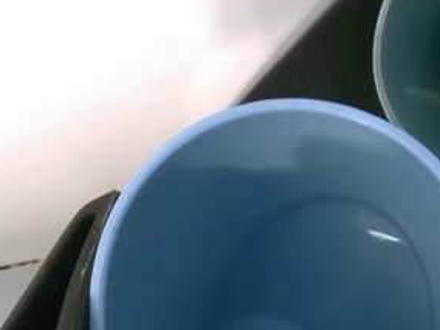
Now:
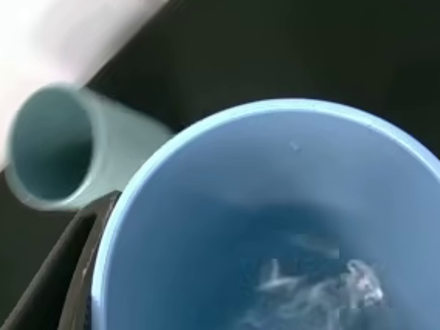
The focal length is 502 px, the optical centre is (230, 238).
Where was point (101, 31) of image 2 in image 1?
out of view
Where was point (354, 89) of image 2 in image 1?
out of view
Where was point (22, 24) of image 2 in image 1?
out of view
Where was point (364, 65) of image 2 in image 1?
out of view
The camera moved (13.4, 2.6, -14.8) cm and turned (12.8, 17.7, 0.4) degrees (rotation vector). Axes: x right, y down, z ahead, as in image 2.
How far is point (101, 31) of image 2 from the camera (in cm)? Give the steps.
Match in image 1: out of view, so can't triangulate
Depth ≈ 38.6 cm
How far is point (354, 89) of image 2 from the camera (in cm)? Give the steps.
Match in image 1: out of view, so can't triangulate
Depth ≈ 30.7 cm
